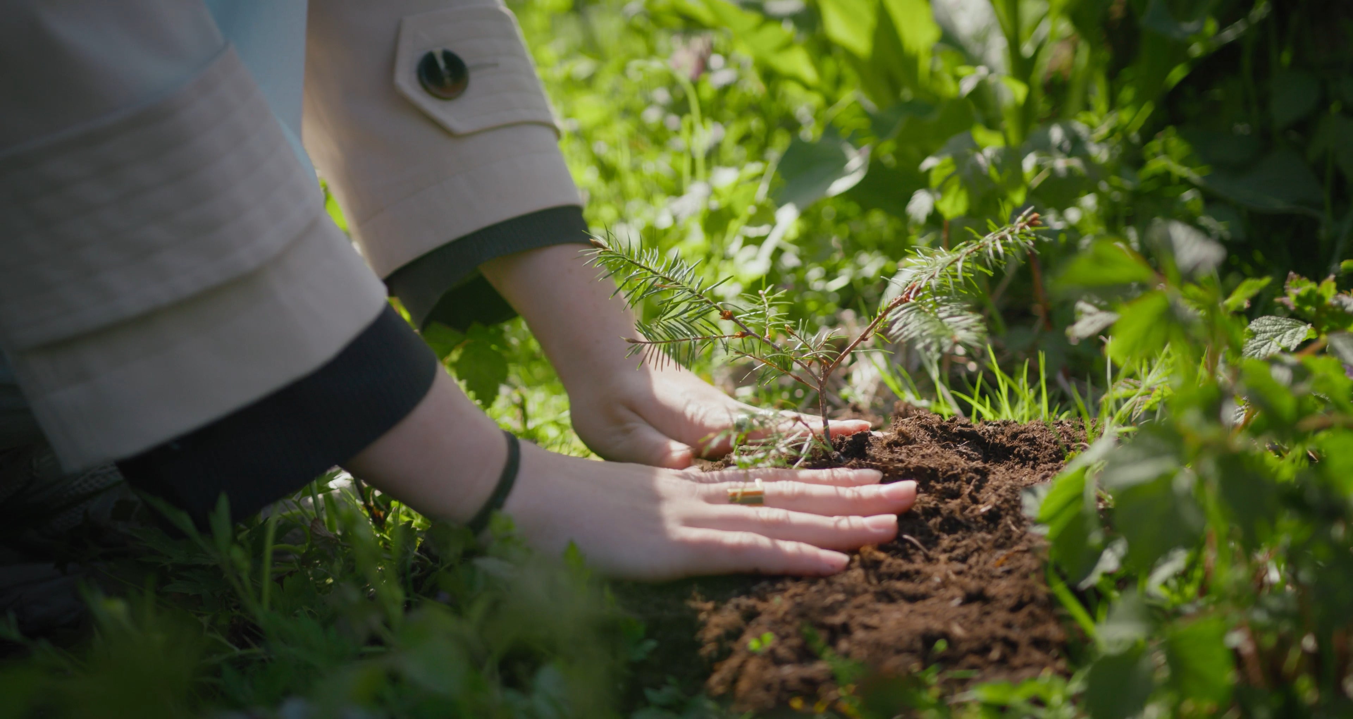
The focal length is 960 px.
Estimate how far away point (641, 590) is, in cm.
40.0
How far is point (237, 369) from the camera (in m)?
0.370
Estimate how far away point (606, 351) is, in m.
0.545
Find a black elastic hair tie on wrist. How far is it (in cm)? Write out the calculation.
Pixel: (501, 486)
Opposite edges: (478, 535), (518, 442)
Size in pixels = √((518 - 478)² + (535 - 442)²) = 101 px
True size ≈ 4.5 cm
Depth = focal length · true size / size in pixels = 960 · 4.5 / 101 = 42.8 cm
